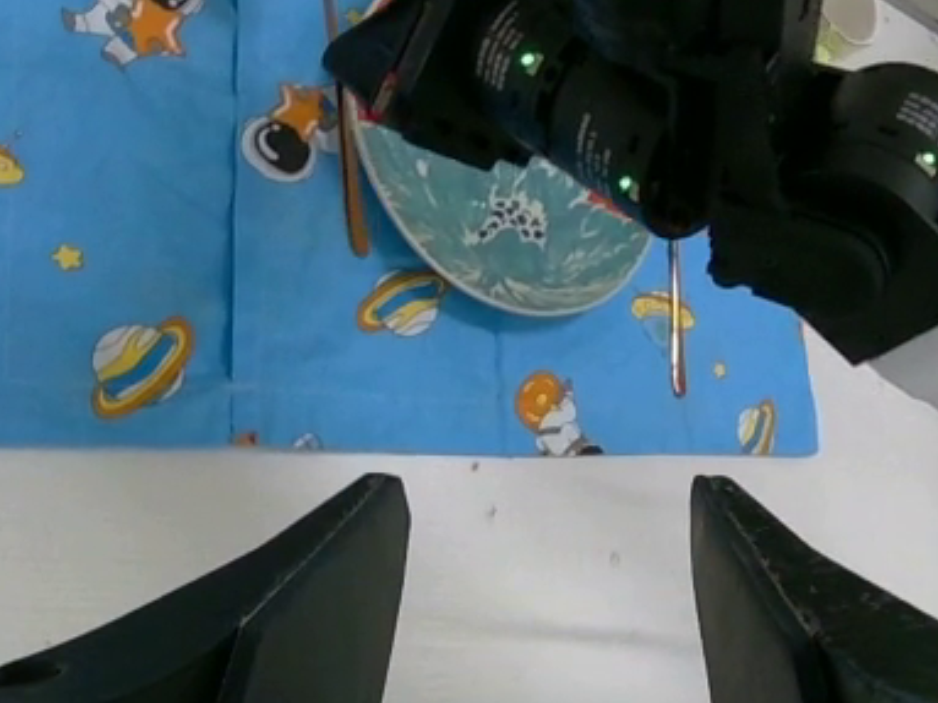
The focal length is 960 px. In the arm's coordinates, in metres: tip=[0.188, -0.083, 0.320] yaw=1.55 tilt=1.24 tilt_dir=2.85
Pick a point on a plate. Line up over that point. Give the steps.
Plate: at (515, 238)
Going straight down, the gripper lands at: (95, 588)
Offset right in the picture ≈ 0.200 m
Offset up in the picture ≈ 0.205 m
Picture right, in the arm's axes = (cos(yaw), sin(yaw)) = (cos(1.55), sin(1.55)) = (0.021, 1.000)
Picture up, in the arm's axes = (-sin(yaw), cos(yaw)) = (-1.000, 0.021)
Move = offset right × picture right + offset up × picture up = 0.200 × (0.021, 1.000) + 0.205 × (-1.000, 0.021) = (-0.201, 0.204) m
Target = tip + move = (0.188, -0.083) + (-0.201, 0.204) = (-0.013, 0.121) m
Length of the move = √((-0.201)² + 0.204²) = 0.286 m
Lined up already (within 0.02 m)? 0.286 ≥ 0.02, so no
